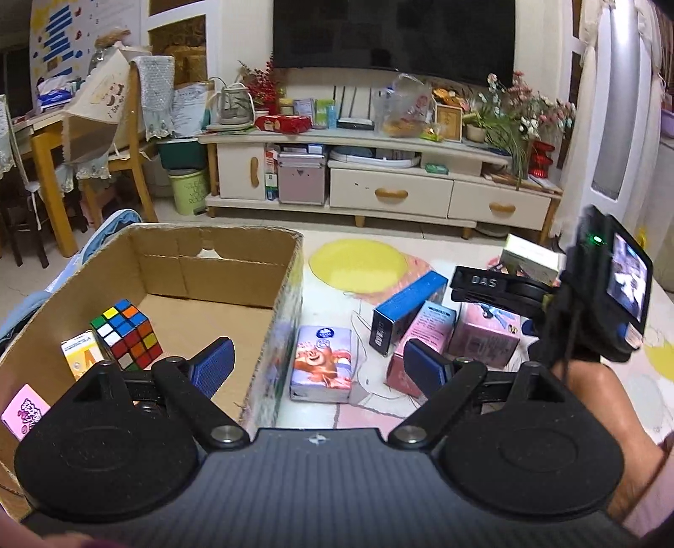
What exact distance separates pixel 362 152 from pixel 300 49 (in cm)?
59.5

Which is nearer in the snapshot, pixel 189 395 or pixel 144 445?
pixel 144 445

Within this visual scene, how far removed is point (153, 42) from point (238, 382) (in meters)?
1.90

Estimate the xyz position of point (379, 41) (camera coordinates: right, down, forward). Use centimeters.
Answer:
(23.5, -105.1, 114.4)

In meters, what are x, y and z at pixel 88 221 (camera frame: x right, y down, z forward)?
(-1.337, -0.280, 1.372)

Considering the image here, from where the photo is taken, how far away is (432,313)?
0.932ft

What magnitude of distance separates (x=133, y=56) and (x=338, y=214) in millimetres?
1257

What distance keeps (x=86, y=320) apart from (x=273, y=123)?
1.19 metres

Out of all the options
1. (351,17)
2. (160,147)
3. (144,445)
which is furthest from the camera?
(160,147)

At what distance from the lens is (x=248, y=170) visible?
1311mm

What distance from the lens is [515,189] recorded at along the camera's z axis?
1.19 meters

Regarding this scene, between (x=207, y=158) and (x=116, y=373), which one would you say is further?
(x=207, y=158)

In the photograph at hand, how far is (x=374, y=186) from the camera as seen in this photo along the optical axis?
1.26 m

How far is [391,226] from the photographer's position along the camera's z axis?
1.39 meters

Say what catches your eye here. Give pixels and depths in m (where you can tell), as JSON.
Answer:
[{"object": "slim pink carton", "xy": [429, 326], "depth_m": 0.270}, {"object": "small yellow box", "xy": [80, 354], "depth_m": 0.182}, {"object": "blue box", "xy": [409, 310], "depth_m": 0.285}, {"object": "cartoon tin", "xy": [322, 365], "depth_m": 0.248}, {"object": "cardboard box", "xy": [291, 270]}, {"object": "TV cabinet", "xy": [379, 190], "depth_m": 1.265}]

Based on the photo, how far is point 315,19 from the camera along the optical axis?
3.630 ft

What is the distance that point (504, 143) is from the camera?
1.20m

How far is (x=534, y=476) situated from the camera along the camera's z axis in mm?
41
